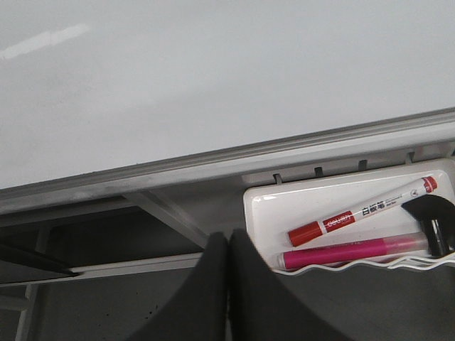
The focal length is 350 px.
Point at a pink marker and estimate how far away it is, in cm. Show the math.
Position in the image: (352, 251)
Endpoints: (280, 262), (425, 240)
Size in pixels = √((425 − 280)² + (262 − 240)²) = 147 px
True size ≈ 12.9 cm
Depth = focal length × true size ÷ size in pixels = 350 × 12.9 ÷ 147 = 30.7 cm
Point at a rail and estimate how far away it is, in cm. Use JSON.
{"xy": [214, 163], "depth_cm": 22.8}
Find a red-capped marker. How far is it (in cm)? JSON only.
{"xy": [362, 212], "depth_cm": 33.3}
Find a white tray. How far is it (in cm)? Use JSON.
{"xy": [263, 214], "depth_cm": 35.8}
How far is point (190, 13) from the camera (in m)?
0.186
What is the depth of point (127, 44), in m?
0.198
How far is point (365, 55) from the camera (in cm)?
18.5
